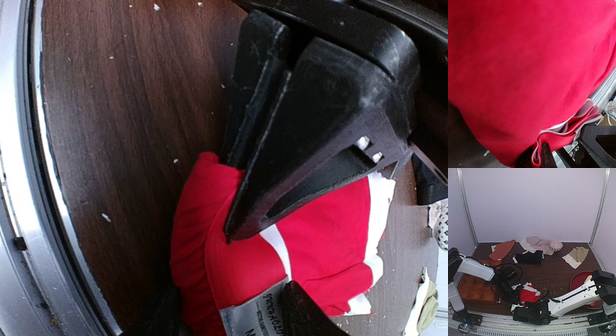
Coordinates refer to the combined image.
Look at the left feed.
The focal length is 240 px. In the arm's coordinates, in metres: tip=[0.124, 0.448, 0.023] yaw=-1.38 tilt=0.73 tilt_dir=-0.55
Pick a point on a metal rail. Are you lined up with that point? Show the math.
Metal rail: at (20, 176)
Spot straight below the gripper: (231, 293)
Offset right in the picture ≈ -0.084 m
Offset up in the picture ≈ 0.050 m
Picture right, in the arm's axes = (cos(yaw), sin(yaw)) = (cos(-1.38), sin(-1.38)) = (0.190, -0.982)
Picture up, in the arm's axes = (-sin(yaw), cos(yaw)) = (0.982, 0.190)
Move = offset right × picture right + offset up × picture up = -0.084 × (0.190, -0.982) + 0.050 × (0.982, 0.190) = (0.033, 0.092) m
Target = tip + move = (0.124, 0.448) + (0.033, 0.092) = (0.157, 0.540) m
Distance to move = √(0.033² + 0.092²) = 0.098 m
Lined up (within 0.02 m)? 0.098 ≥ 0.02, so no
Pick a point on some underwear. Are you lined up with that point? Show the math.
Underwear: at (308, 244)
Spot straight below the gripper: (231, 293)
Offset right in the picture ≈ 0.055 m
Offset up in the picture ≈ 0.013 m
Picture right, in the arm's axes = (cos(yaw), sin(yaw)) = (cos(-1.38), sin(-1.38)) = (0.190, -0.982)
Picture up, in the arm's axes = (-sin(yaw), cos(yaw)) = (0.982, 0.190)
Move = offset right × picture right + offset up × picture up = 0.055 × (0.190, -0.982) + 0.013 × (0.982, 0.190) = (0.023, -0.052) m
Target = tip + move = (0.124, 0.448) + (0.023, -0.052) = (0.147, 0.396) m
Distance to move = √(0.023² + (-0.052)²) = 0.057 m
Lined up (within 0.02 m)? 0.057 ≥ 0.02, so no
